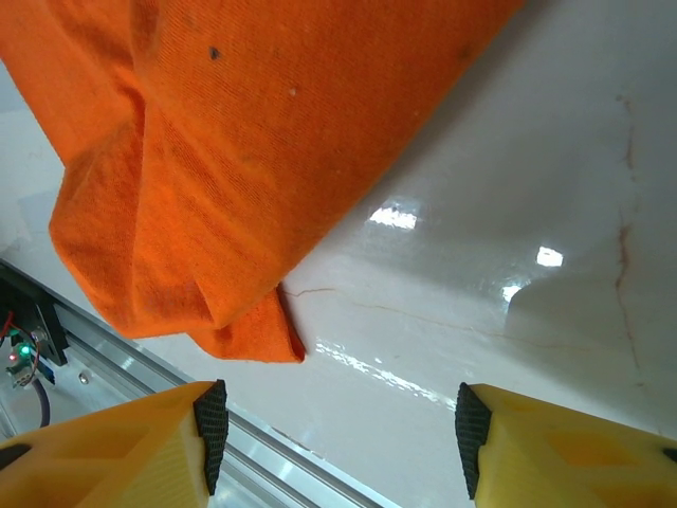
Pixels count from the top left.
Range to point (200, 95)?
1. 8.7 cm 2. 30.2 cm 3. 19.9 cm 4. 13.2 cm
1
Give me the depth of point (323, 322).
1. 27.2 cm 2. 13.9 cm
2
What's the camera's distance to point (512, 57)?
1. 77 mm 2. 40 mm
1
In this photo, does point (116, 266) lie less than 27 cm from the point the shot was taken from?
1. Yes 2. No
1
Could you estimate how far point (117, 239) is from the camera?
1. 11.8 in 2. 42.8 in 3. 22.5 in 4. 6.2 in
4
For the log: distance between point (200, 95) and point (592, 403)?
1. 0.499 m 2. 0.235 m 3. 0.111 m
3
